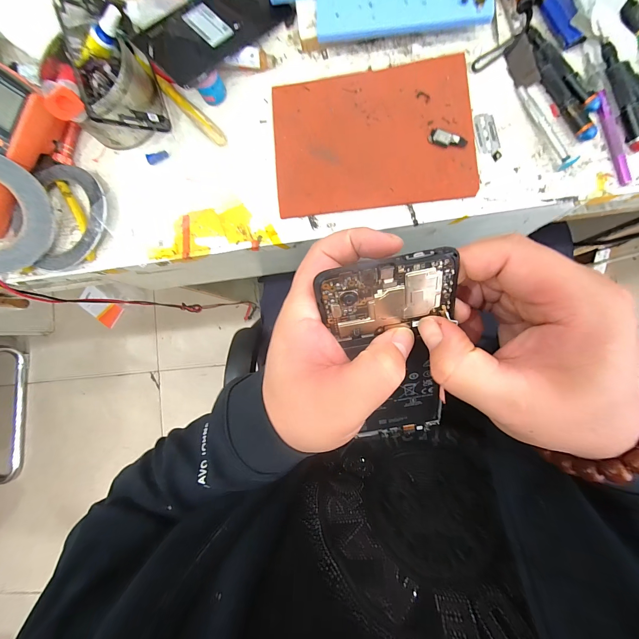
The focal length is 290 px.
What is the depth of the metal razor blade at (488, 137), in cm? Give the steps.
Opposite edges: (482, 113), (492, 156)
Physical span ≈ 4.5 cm
Span in pixels = sqrt((492 - 482)^2 + (156 - 113)^2) = 44 px
Distance = focal length * physical span / span in pixels = 290 * 4.5 / 44 = 29.7 cm
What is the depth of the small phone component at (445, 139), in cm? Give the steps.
Opposite edges: (429, 134), (465, 146)
Physical span ≈ 3.8 cm
Span in pixels = sqrt((465 - 429)^2 + (146 - 134)^2) = 38 px
Distance = focal length * physical span / span in pixels = 290 * 3.8 / 38 = 29.0 cm
